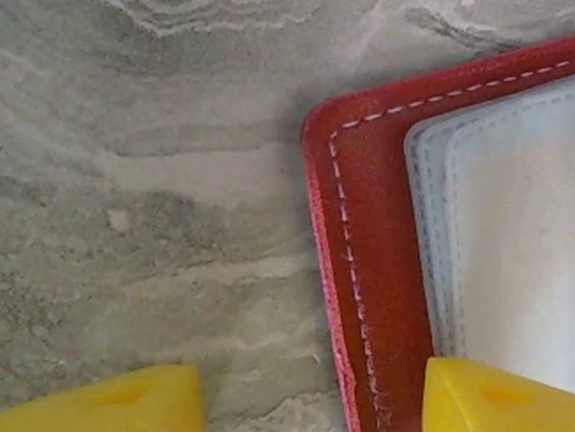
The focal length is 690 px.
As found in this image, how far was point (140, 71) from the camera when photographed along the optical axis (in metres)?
0.080

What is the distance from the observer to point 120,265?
87 millimetres

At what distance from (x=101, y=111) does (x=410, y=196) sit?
0.131ft

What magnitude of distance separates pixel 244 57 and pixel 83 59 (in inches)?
0.74

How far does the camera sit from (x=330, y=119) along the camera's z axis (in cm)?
8.7

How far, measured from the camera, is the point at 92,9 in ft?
0.250

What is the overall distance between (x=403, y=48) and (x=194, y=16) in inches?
1.09

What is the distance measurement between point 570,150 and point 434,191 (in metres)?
0.019

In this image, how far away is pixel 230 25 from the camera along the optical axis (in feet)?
0.267

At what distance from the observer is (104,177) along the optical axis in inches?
3.26

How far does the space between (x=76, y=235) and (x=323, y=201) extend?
3.1 centimetres

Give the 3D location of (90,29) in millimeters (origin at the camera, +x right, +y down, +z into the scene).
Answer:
(-22, -21, 77)

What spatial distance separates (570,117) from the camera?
0.087 metres

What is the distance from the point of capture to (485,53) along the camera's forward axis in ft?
0.305

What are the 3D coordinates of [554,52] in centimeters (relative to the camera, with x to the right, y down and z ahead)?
(3.7, -2.3, 9.4)

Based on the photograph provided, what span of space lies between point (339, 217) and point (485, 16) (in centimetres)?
3.4

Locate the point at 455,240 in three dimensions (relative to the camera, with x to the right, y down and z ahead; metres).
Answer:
(0.021, 0.003, 0.088)

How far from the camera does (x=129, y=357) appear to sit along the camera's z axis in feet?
0.300
